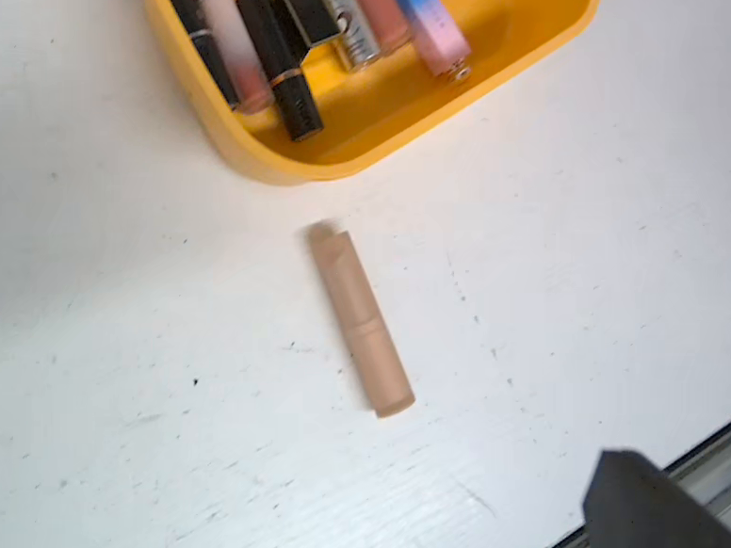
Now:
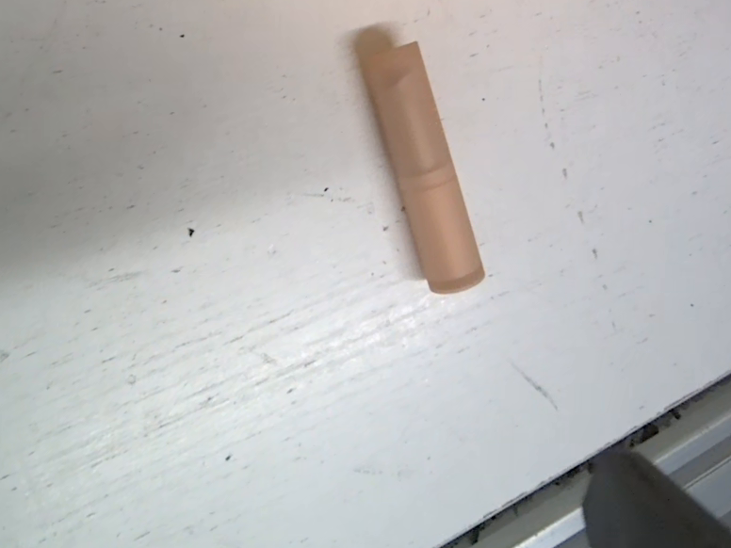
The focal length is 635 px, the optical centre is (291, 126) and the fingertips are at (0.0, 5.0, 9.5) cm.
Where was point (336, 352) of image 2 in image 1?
[309, 473]
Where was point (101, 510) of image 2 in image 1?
out of view
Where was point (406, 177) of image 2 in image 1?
[350, 328]
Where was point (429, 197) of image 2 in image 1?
[366, 341]
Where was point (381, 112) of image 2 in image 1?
[328, 283]
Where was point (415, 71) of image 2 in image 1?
[348, 250]
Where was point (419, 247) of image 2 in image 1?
[365, 382]
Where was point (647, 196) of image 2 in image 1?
[546, 333]
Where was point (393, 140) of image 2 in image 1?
[338, 303]
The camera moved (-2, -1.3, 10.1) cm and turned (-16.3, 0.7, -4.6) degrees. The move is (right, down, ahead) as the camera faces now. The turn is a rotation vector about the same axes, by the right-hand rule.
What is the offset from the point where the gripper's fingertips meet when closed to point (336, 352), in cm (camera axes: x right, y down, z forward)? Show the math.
Match in image 1: (309, 473)
Lens distortion: small, but non-square pixels can throw off triangulation
Depth by eye: about 22.5 cm
Right of the camera: about 1.6 cm
Down from the camera: about 7.5 cm
From the fingertips = (right, down, depth) - fingertips = (1.6, 7.5, 22.5) - (0.0, 5.0, 9.5) = (1.6, 2.5, 13.0) cm
Would closing now pinch that exact spot? no
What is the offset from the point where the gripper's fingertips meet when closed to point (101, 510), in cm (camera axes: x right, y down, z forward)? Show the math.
Match in image 1: out of view, so can't triangulate
Depth by eye: about 19.9 cm
Right of the camera: about -6.0 cm
Down from the camera: about 11.3 cm
From the fingertips = (right, down, depth) - fingertips = (-6.0, 11.3, 19.9) - (0.0, 5.0, 9.5) = (-6.0, 6.3, 10.4) cm
Would closing now pinch that exact spot? no
